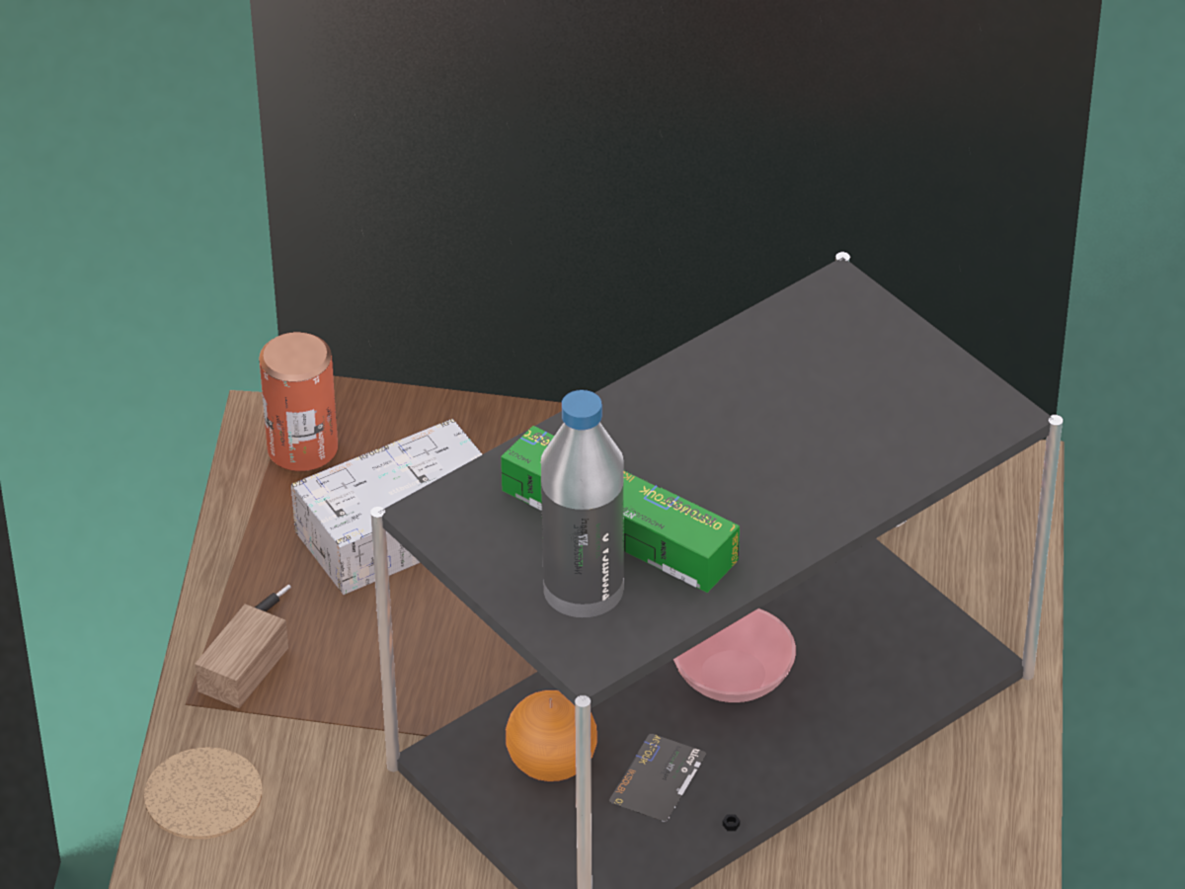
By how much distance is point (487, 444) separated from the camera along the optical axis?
350.9 cm

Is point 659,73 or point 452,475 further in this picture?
point 659,73

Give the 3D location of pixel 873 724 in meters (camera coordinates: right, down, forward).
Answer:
(0.243, 0.242, 3.235)

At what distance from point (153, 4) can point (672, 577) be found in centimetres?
247.8

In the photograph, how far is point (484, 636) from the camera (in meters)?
3.33

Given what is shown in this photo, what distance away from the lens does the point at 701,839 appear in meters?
3.14

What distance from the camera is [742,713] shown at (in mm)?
3245

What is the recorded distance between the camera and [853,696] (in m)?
3.26

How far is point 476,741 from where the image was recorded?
3.22m

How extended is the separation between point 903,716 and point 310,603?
1.785 feet

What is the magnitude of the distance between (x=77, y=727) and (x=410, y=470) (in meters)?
0.99

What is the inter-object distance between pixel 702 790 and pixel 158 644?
130.3 centimetres

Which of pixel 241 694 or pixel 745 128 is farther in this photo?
pixel 745 128

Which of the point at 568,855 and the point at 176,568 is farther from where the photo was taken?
the point at 176,568

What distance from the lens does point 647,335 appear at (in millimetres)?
3857

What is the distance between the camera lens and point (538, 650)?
289.7 cm

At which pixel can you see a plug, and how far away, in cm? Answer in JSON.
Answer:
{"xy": [272, 600], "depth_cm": 335.1}

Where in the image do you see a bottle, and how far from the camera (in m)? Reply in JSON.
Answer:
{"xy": [583, 512], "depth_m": 2.842}

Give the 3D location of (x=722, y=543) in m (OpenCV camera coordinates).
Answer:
(0.102, 0.078, 2.925)
